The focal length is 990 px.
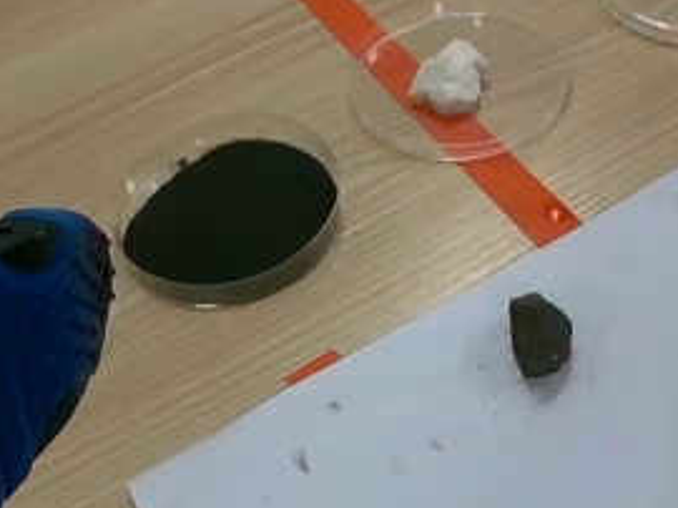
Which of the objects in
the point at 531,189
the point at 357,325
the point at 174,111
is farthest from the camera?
the point at 174,111

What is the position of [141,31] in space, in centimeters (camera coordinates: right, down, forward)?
(-9.2, -10.4, 46.6)

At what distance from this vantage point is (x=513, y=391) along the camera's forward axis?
31.7 cm

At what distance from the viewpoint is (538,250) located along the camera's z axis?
352mm

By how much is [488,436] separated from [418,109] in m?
0.15

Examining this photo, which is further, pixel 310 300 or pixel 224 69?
pixel 224 69

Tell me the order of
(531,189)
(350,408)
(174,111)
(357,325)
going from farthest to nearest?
(174,111) > (531,189) > (357,325) > (350,408)

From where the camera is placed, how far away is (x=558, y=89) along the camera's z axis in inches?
15.88

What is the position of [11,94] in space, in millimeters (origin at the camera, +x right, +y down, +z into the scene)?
(-146, -72, 449)

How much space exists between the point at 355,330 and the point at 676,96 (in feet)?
0.55

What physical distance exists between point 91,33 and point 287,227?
167 millimetres

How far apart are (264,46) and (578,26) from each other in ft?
0.46

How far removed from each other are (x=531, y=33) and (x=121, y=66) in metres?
0.18

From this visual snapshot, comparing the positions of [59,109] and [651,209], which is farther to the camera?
[59,109]

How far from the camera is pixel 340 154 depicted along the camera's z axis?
39.7 cm

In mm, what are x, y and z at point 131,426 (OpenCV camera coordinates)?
(-68, 57, 329)

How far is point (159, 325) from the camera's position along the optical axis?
0.35 m

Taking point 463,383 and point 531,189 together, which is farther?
point 531,189

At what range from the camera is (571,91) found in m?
0.40

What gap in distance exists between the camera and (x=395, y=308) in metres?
0.34

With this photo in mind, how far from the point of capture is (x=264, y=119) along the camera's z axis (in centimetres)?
41.6

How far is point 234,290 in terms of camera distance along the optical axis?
0.35 metres

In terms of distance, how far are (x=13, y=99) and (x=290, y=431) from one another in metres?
0.22
